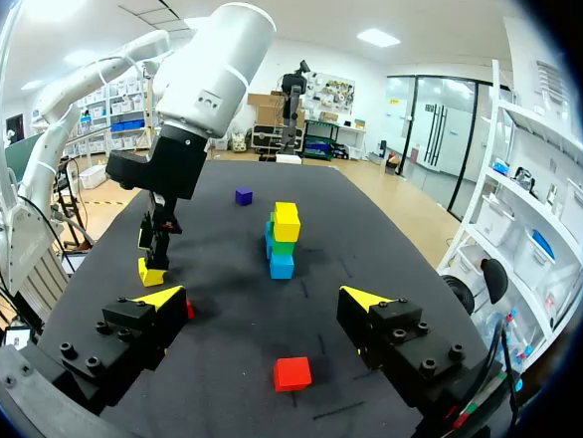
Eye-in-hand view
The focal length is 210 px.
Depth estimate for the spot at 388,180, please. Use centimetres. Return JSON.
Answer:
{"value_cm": 351}
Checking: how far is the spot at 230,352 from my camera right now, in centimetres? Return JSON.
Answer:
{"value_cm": 19}
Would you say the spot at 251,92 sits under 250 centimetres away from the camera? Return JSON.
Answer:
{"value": false}
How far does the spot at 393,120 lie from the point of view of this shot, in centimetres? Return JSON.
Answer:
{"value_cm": 404}
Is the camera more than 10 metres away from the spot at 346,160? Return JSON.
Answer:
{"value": false}
